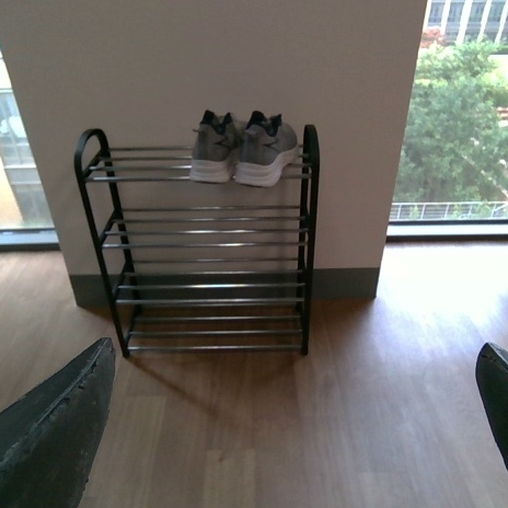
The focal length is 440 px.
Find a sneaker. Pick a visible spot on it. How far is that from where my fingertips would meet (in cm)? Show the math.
Where the fingertips would meet: at (295, 353), depth ≈ 10.0 cm
Sneaker: at (268, 147), depth ≈ 83.4 cm
Ahead = object depth - fingertip depth = 83.4 - 10.0 = 73.4 cm
Right of the fingertips ≈ 0.7 cm
Down from the fingertips ≈ -23.0 cm
Straight-line distance = √(ahead² + right² + down²) = √(73.4² + 0.7² + (-23.0)²) = 76.9 cm
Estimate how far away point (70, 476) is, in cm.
8.0
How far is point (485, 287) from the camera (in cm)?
135.9
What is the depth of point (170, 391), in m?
1.006
